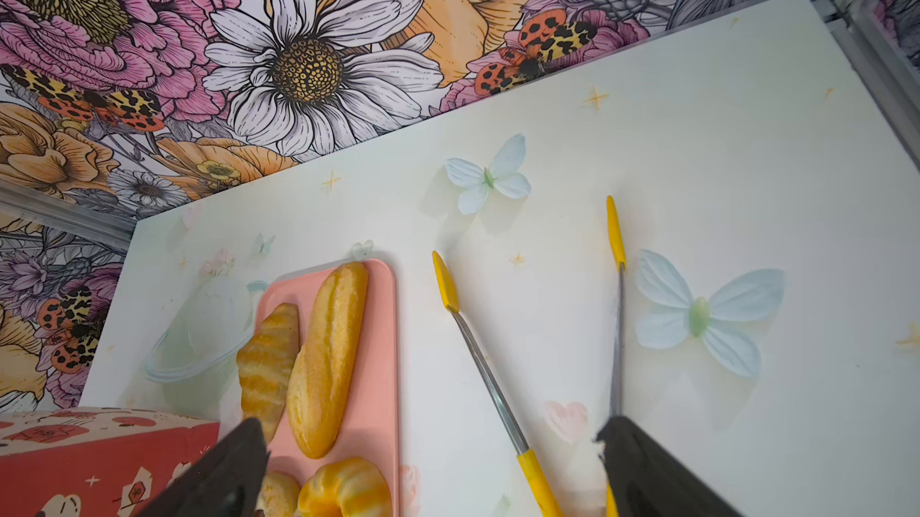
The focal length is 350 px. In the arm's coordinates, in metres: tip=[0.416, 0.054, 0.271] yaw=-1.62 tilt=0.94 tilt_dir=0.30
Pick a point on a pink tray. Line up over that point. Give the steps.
Pink tray: pixel (368, 429)
Spot straight below the gripper: (556, 401)
Offset right in the picture ≈ -0.197 m
Offset up in the picture ≈ -0.030 m
Picture right, in the arm's axes = (cos(yaw), sin(yaw)) = (cos(-1.62), sin(-1.62)) = (-0.049, -0.999)
Picture up, in the arm's axes = (-sin(yaw), cos(yaw)) = (0.999, -0.049)
Move = offset right × picture right + offset up × picture up = -0.197 × (-0.049, -0.999) + (-0.030) × (0.999, -0.049) = (-0.020, 0.198) m
New position = tip + move = (0.416, 0.054) + (-0.020, 0.198) = (0.396, 0.252) m
Distance to move = √((-0.020)² + 0.198²) = 0.199 m
Lined up before moving (within 0.02 m)? 0.199 ≥ 0.02, so no
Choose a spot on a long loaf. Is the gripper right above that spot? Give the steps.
Long loaf: pixel (324, 362)
Spot straight below the gripper: (556, 401)
Offset right in the picture ≈ -0.230 m
Offset up in the picture ≈ 0.032 m
Picture right, in the arm's axes = (cos(yaw), sin(yaw)) = (cos(-1.62), sin(-1.62)) = (-0.049, -0.999)
Picture up, in the arm's axes = (-sin(yaw), cos(yaw)) = (0.999, -0.049)
Move = offset right × picture right + offset up × picture up = -0.230 × (-0.049, -0.999) + 0.032 × (0.999, -0.049) = (0.043, 0.228) m
New position = tip + move = (0.416, 0.054) + (0.043, 0.228) = (0.459, 0.282) m
Distance to move = √(0.043² + 0.228²) = 0.232 m
Lined up (within 0.02 m)? 0.232 ≥ 0.02, so no
